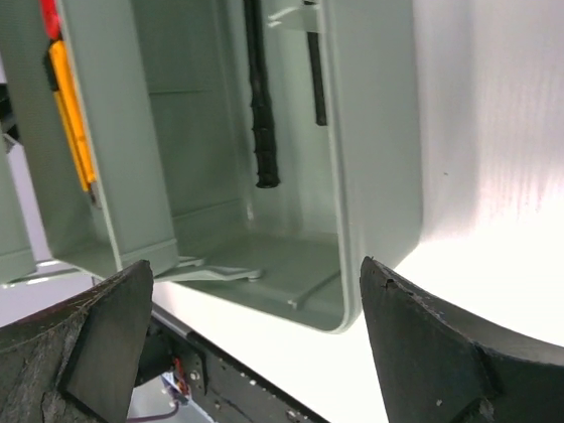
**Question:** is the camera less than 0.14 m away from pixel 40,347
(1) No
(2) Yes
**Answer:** (2) Yes

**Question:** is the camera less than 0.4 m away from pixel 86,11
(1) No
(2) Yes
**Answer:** (2) Yes

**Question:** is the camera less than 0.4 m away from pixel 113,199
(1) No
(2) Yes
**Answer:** (2) Yes

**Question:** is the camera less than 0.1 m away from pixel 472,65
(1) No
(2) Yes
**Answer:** (1) No

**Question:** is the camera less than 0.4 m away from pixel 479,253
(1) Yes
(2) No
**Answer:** (1) Yes

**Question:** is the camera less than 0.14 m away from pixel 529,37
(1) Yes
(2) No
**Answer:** (2) No

